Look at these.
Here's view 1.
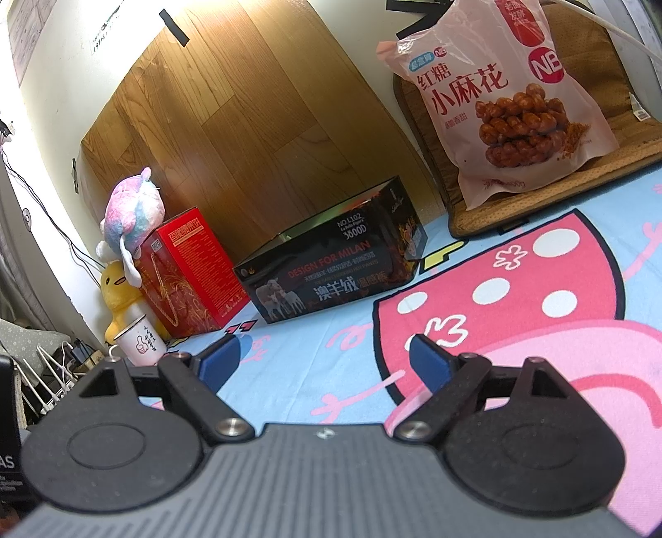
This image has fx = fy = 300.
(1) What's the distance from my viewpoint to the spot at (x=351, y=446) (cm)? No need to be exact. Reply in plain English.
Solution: Estimated at 5 cm.
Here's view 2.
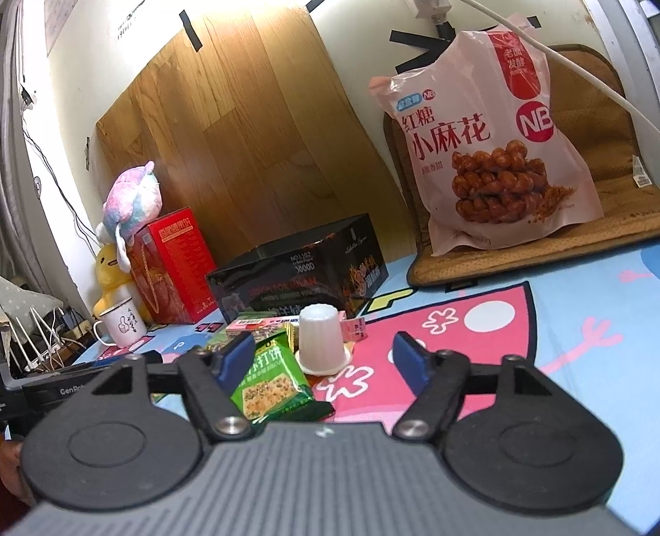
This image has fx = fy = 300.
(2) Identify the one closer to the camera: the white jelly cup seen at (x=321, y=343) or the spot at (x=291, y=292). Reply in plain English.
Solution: Pretty sure it's the white jelly cup seen at (x=321, y=343).
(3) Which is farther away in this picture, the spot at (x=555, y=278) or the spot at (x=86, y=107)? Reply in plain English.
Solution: The spot at (x=86, y=107), I'd say.
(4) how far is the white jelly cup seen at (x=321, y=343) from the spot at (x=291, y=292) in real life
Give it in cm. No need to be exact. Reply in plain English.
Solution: It's about 11 cm.
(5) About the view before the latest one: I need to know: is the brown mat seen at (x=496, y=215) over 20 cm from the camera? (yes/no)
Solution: Yes
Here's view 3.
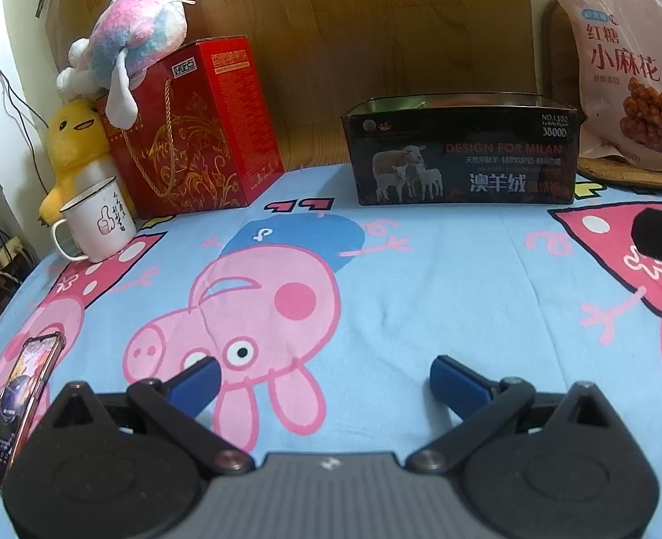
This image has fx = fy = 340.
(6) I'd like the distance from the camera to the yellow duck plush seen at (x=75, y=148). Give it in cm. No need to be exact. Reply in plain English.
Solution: I'd say 34 cm.
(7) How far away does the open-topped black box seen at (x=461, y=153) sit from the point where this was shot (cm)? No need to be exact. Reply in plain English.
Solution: I'd say 25 cm.
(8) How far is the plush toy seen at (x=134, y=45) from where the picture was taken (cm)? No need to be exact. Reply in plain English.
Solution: Somewhere near 26 cm.
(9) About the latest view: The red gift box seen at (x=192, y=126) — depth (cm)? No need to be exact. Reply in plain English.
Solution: Depth: 32 cm.
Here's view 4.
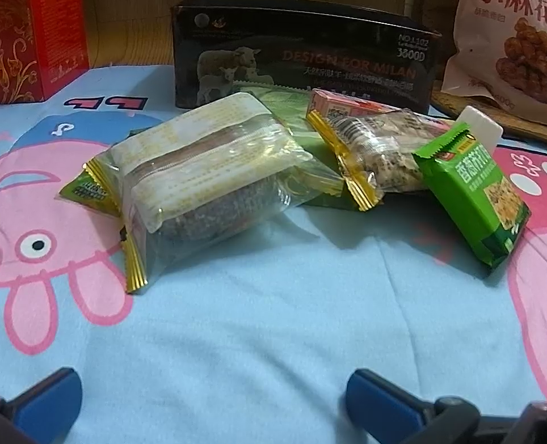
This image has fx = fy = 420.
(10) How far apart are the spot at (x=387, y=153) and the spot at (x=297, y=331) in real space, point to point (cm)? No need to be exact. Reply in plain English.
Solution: The distance is about 10 cm.
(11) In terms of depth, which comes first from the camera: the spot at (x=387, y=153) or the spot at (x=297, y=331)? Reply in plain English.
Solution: Going with the spot at (x=297, y=331).
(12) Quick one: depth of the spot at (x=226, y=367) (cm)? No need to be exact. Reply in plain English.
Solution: Looks like 15 cm.
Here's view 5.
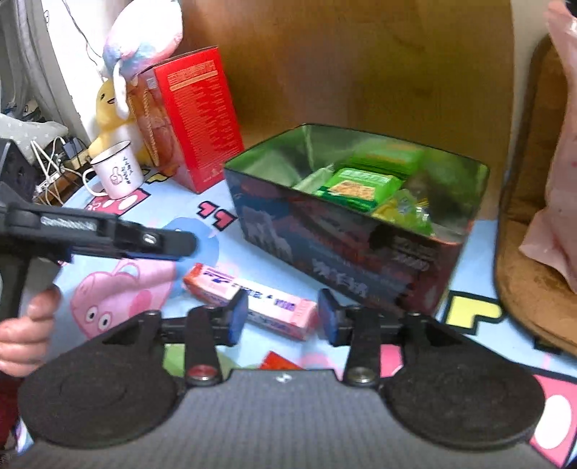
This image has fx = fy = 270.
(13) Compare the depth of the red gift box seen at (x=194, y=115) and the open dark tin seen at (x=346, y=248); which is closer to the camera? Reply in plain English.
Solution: The open dark tin is closer.
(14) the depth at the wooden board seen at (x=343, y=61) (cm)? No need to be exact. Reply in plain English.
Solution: Around 25 cm.
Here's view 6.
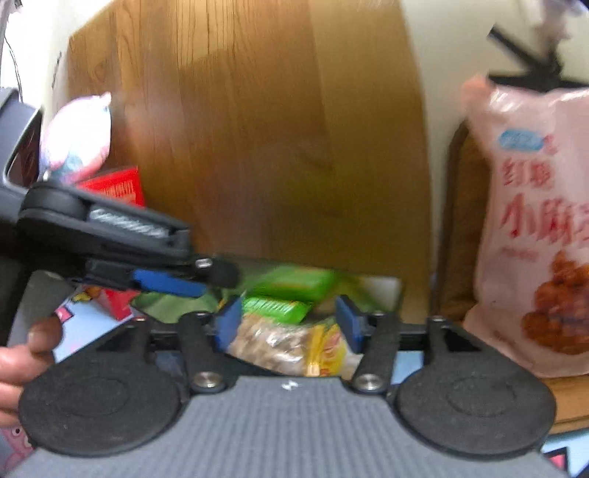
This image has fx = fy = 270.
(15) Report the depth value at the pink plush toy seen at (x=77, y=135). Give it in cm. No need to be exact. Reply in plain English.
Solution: 29 cm.
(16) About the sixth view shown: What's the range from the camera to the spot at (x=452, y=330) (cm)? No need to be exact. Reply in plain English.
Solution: The depth is 8 cm.
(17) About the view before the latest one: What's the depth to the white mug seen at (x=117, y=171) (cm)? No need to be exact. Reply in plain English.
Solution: The depth is 41 cm.
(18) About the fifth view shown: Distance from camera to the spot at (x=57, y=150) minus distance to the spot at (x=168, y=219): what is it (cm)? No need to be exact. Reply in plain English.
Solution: The spot at (x=57, y=150) is 26 cm farther back.
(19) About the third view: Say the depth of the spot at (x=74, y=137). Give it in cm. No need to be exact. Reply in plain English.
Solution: Close to 33 cm.
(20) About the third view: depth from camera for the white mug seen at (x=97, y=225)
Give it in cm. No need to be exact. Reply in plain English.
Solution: I'd say 33 cm.
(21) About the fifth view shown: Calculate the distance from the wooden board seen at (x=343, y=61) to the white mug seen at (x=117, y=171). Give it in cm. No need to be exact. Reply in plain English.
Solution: Estimated: 41 cm.
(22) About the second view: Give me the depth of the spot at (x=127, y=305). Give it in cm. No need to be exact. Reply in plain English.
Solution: 55 cm.
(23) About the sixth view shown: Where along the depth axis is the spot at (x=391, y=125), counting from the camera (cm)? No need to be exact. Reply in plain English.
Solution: Looks like 21 cm.
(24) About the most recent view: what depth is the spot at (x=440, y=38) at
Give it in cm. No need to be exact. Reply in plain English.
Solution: Somewhere near 18 cm.
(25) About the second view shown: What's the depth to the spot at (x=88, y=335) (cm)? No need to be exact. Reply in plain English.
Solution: About 74 cm from the camera.
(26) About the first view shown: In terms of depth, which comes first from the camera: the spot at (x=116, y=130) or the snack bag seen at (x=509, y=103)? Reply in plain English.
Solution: The snack bag seen at (x=509, y=103), it seems.
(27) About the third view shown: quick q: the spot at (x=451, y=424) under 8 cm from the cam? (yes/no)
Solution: No
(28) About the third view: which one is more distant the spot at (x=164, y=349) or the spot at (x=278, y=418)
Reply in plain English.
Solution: The spot at (x=164, y=349) sits farther back.
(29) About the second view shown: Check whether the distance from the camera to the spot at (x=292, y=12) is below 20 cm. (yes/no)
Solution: No
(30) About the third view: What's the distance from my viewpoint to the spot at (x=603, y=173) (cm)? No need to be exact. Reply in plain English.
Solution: Close to 26 cm.
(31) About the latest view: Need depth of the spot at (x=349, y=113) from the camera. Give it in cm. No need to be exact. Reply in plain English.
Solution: It's roughly 22 cm from the lens.
